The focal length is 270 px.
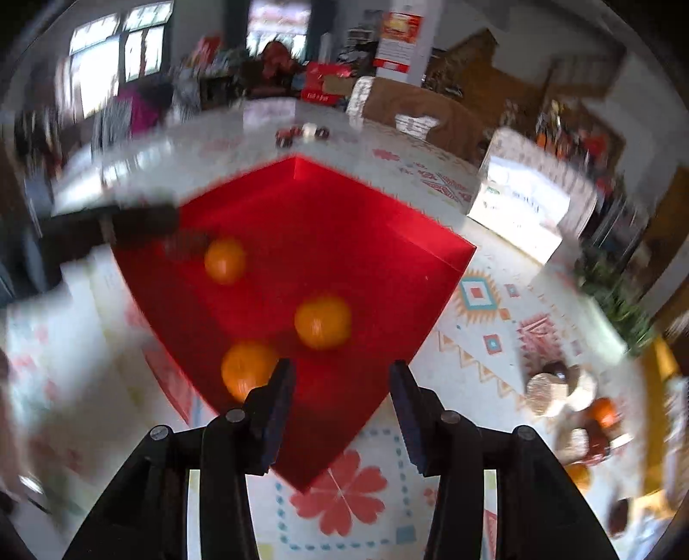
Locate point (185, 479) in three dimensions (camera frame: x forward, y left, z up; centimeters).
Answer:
(5.6, 4.7, -5.5)

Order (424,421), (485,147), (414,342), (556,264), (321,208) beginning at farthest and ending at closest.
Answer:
(485,147), (556,264), (321,208), (414,342), (424,421)

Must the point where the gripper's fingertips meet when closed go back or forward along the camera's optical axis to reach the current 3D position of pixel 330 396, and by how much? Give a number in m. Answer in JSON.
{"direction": "forward", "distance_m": 0.022}

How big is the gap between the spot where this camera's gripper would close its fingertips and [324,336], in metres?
0.027

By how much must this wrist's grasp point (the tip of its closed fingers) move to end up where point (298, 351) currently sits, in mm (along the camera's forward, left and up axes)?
(36, 28, 2)

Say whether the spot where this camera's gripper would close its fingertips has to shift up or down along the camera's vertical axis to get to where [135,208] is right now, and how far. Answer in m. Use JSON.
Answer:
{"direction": "up", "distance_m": 0.068}

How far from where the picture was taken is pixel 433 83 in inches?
92.01

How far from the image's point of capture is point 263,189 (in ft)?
0.906

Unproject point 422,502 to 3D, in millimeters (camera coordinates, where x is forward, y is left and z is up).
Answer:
(116, -48, -121)

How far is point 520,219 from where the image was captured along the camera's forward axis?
275mm

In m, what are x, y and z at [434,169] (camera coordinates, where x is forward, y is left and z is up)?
(0.425, -0.173, 0.237)

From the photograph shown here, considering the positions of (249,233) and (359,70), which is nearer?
(249,233)

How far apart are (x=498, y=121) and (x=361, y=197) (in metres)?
3.512

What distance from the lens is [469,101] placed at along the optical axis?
245.2 cm

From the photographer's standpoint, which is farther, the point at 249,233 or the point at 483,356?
the point at 249,233

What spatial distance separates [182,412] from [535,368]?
0.914 feet

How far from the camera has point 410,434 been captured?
0.078 meters

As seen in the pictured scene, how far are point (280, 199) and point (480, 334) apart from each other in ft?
0.785

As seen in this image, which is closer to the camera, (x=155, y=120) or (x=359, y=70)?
(x=155, y=120)

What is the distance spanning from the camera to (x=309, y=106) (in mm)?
634

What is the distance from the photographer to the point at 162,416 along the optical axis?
12.4cm

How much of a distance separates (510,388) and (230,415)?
0.660 feet

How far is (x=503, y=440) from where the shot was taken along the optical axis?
0.209 feet

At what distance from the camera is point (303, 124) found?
19.29 inches

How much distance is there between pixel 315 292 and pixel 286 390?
10.7 centimetres

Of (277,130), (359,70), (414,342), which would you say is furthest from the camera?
(359,70)

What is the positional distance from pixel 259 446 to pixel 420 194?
35.9 cm
